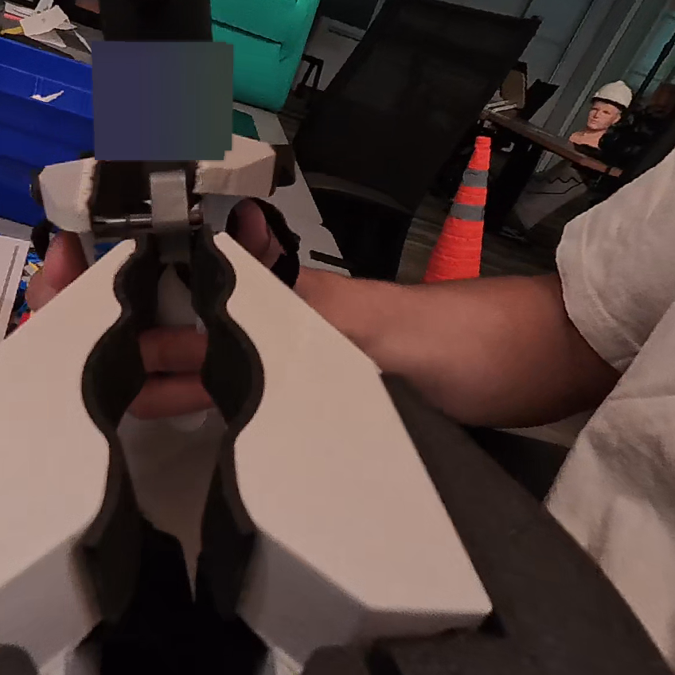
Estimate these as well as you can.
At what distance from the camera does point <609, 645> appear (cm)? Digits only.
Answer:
7.1
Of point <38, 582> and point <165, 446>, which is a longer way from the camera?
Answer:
point <165, 446>
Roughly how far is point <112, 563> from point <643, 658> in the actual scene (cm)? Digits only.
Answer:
5.3
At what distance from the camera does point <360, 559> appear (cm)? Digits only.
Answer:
7.3
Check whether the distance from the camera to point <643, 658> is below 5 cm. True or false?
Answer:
False
